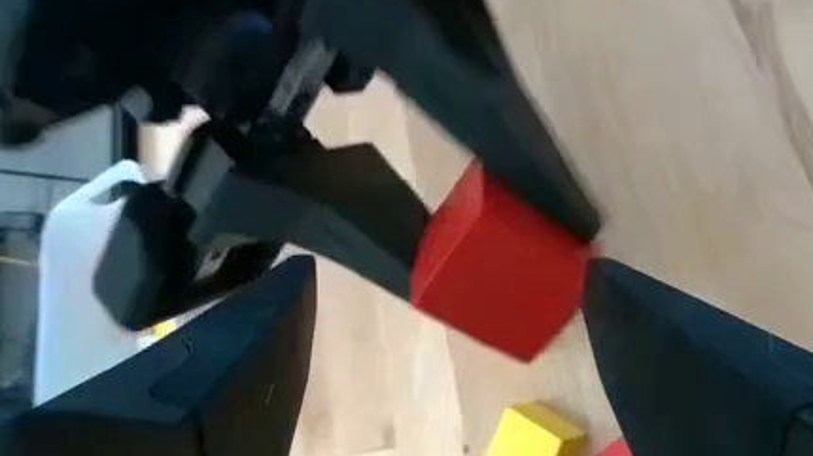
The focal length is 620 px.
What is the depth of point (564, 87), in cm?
32.6
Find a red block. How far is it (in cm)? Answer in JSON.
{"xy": [500, 263], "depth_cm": 12.4}
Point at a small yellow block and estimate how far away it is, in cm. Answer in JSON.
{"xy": [534, 453], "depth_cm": 26.7}
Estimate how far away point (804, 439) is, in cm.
5.8
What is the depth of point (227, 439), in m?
0.07
